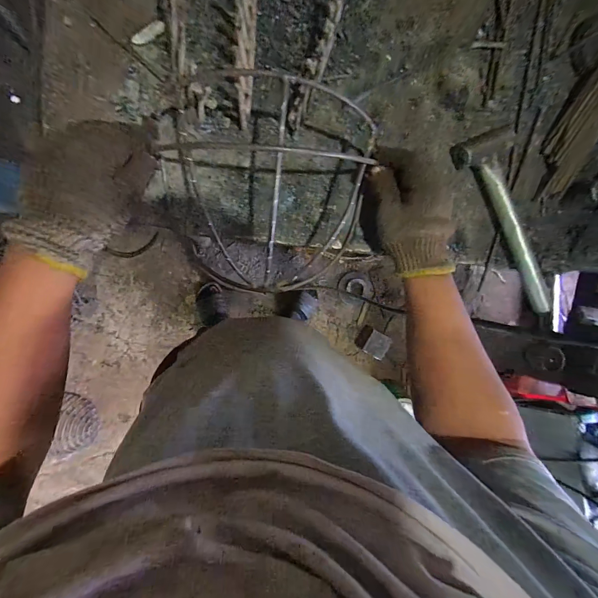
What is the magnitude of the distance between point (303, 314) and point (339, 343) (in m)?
0.216

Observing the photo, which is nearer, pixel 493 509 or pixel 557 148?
pixel 493 509

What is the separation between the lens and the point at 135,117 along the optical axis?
339 millimetres

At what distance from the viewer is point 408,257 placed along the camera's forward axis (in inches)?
13.85

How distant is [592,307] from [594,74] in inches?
34.97

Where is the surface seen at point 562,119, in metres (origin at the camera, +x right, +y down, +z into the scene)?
(0.352, -0.239, 0.426)

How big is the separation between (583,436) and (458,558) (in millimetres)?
1260

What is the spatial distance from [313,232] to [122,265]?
1.032 m

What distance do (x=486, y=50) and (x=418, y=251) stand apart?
295 mm

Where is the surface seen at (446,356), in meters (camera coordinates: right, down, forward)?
(0.156, 0.062, 0.335)

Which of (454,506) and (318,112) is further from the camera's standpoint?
(318,112)

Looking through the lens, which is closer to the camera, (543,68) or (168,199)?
(168,199)

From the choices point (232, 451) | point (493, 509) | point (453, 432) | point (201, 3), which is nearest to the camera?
point (232, 451)

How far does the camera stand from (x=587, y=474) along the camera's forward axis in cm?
104.5

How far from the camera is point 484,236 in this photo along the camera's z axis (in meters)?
0.432

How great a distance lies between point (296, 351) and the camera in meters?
0.309

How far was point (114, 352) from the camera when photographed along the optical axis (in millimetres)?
1208

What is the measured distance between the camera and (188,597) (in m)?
0.140

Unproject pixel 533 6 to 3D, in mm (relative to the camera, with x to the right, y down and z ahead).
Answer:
(302, -377, 414)

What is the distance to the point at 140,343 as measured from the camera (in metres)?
1.227

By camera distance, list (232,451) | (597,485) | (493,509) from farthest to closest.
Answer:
(597,485) > (493,509) > (232,451)

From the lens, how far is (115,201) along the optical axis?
0.951ft

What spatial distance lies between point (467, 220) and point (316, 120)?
239 mm
